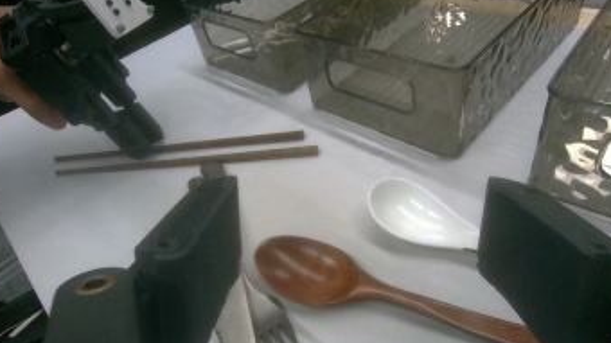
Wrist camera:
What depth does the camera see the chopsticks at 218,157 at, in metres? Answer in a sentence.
The distance from the camera to the chopsticks at 218,157 is 0.338 metres.
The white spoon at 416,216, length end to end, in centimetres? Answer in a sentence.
In the real world, the longest dimension of the white spoon at 416,216 is about 6.7 centimetres.
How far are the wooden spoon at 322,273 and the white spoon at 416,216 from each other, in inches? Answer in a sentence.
The distance from the wooden spoon at 322,273 to the white spoon at 416,216 is 2.8 inches.
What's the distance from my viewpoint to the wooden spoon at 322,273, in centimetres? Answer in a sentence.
Along the camera's viewing axis, the wooden spoon at 322,273 is 22.0 centimetres out.
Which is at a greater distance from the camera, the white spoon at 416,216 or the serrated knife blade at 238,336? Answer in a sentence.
Of the two, the white spoon at 416,216 and the serrated knife blade at 238,336, the farther is the white spoon.
